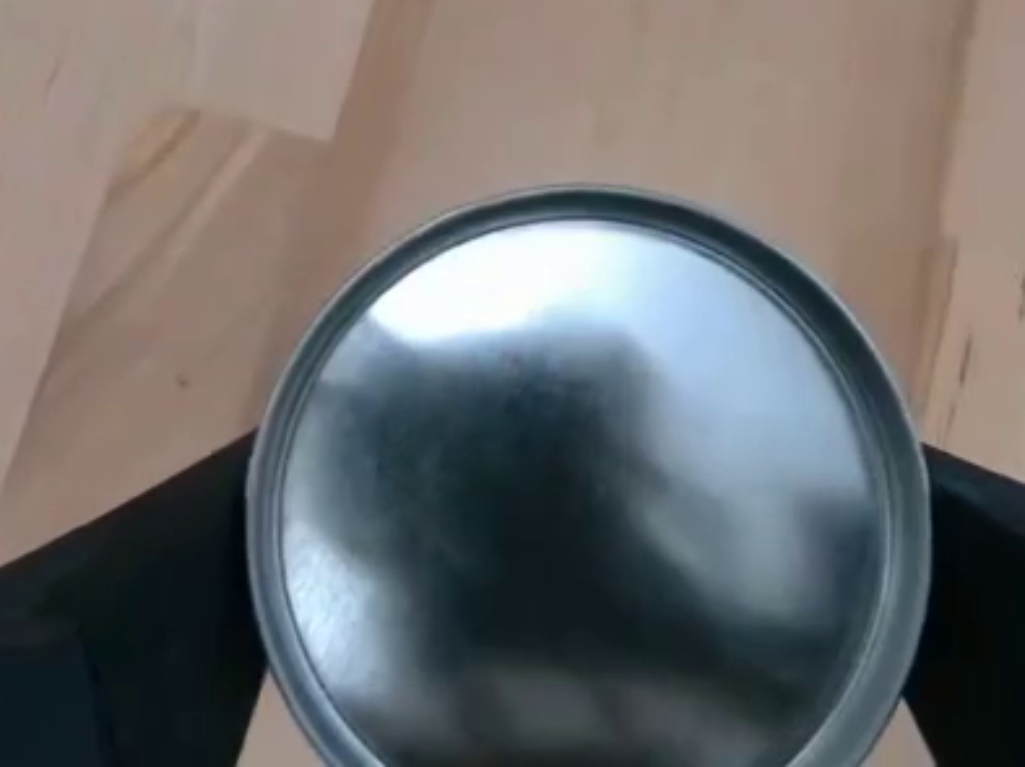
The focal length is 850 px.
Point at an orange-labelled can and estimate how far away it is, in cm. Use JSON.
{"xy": [586, 479], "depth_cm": 8.2}
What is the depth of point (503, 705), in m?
0.078
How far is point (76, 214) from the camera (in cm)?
18.8
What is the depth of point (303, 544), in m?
0.080
